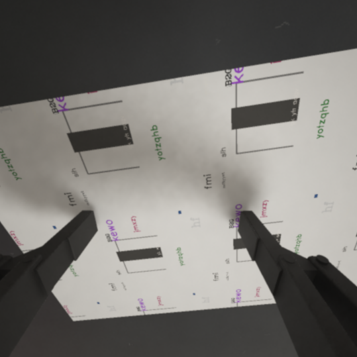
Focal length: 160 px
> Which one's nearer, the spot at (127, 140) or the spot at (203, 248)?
The spot at (127, 140).
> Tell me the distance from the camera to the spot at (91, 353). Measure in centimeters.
About 21.2 centimetres.
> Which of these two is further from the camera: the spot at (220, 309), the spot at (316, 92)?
The spot at (220, 309).
